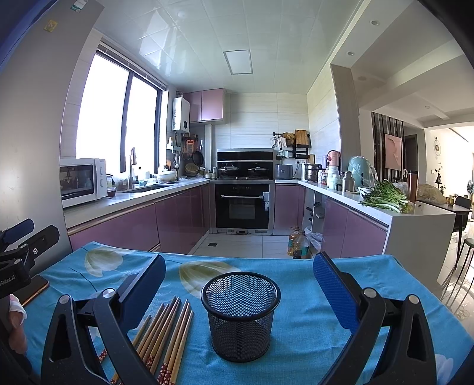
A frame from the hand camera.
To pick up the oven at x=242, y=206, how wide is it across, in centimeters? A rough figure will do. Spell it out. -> ninety centimetres
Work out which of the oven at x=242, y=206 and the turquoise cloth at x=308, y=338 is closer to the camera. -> the turquoise cloth
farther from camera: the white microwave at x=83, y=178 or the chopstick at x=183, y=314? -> the white microwave
